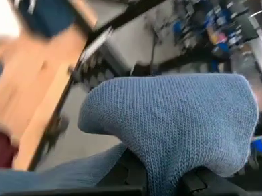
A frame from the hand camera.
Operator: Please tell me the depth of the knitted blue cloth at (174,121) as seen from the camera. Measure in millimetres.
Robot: 82 millimeters
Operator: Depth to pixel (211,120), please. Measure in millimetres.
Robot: 83 millimeters
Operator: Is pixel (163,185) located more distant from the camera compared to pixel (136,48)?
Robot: nope
